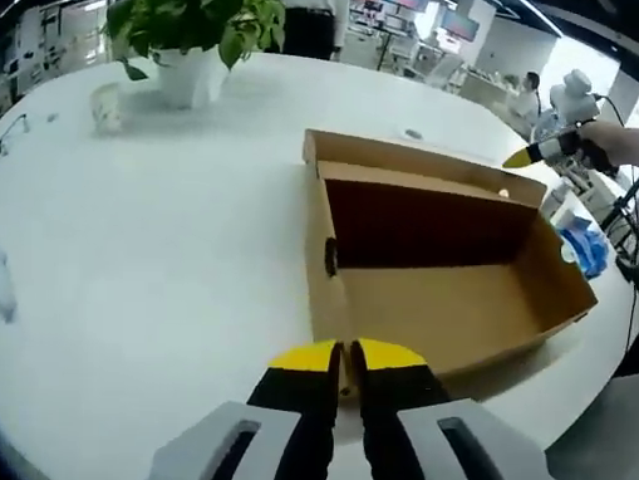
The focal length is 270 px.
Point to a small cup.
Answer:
(106, 106)

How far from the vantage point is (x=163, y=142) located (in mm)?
349

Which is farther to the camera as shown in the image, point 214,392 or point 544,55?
point 544,55

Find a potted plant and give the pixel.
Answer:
(196, 11)

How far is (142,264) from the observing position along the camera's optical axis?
8.66 inches

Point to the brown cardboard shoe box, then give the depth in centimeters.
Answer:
(441, 299), 24.3 centimeters

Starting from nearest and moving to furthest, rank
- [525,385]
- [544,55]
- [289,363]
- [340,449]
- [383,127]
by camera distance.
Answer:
[289,363] → [340,449] → [525,385] → [383,127] → [544,55]

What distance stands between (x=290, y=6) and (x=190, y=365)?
1.505 m

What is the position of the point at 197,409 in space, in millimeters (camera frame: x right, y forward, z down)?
(-95, 154, 127)

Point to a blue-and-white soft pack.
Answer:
(585, 248)

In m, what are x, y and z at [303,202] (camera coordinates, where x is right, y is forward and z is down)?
(-0.020, 0.314, -0.044)

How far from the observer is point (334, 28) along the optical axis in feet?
3.746

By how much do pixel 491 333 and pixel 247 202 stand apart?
30.3 centimetres

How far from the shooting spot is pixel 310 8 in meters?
0.971

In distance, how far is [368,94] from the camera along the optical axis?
2.094ft

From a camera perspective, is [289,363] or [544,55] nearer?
[289,363]

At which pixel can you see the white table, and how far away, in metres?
[163,238], 0.244 metres

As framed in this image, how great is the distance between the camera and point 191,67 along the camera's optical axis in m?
0.358

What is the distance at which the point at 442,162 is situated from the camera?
0.369 meters

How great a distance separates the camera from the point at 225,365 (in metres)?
0.183

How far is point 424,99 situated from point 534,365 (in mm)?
833

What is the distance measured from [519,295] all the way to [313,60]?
0.969m
